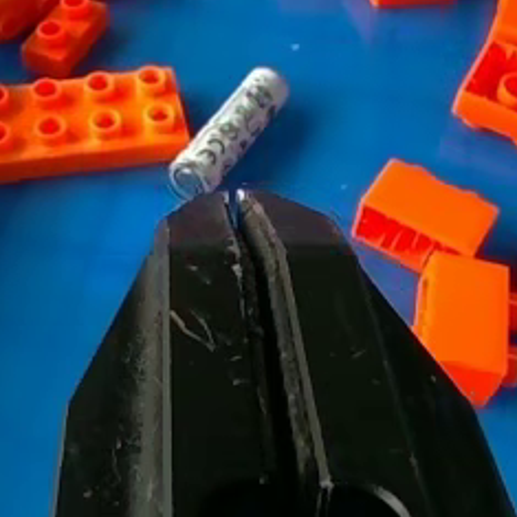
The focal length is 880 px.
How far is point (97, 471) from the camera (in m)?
0.061
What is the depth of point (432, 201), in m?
0.210
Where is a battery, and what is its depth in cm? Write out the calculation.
Pixel: (229, 130)
Endpoints: (176, 194), (281, 75)
Span in the image = sqrt((281 - 176)**2 + (194 - 75)**2) = 159 px
Actual span ~ 4.5 cm
Distance from the camera = focal length * actual span / span in the image = 880 * 4.5 / 159 = 24.9 cm
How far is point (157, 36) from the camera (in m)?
0.277
